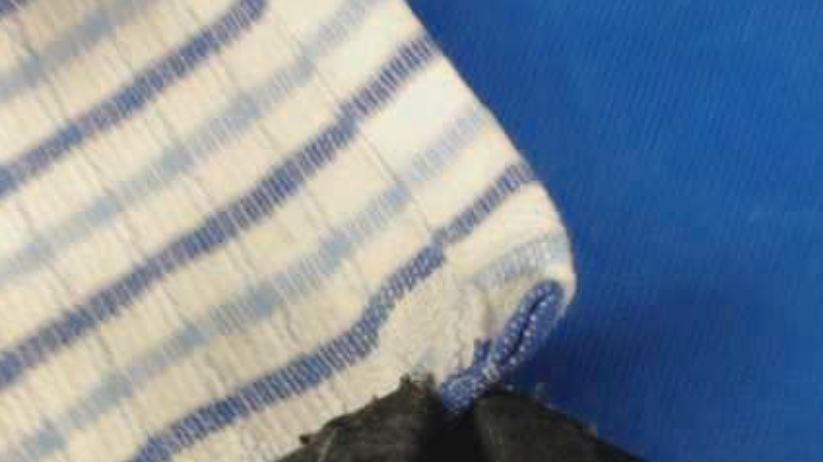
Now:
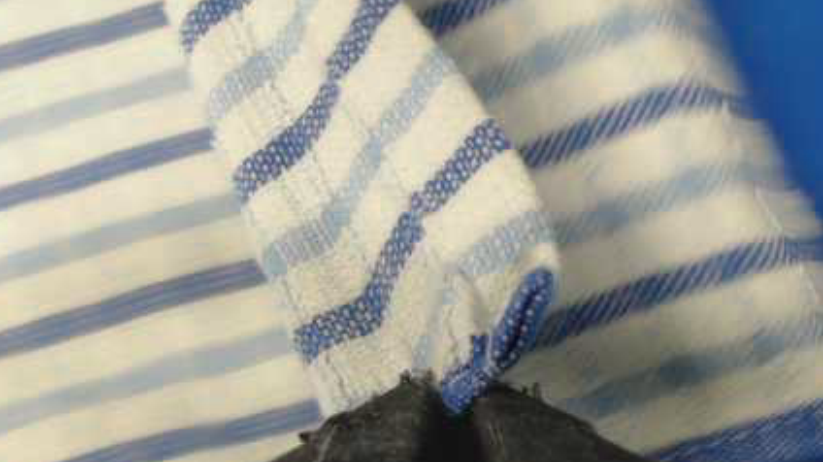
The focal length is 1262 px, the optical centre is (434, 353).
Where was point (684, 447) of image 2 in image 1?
out of view
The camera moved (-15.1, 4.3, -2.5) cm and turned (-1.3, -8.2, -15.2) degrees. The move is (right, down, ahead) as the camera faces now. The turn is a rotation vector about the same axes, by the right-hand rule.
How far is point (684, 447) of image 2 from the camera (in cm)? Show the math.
In image 1: out of view, so can't triangulate
Estimated depth ≈ 19.6 cm
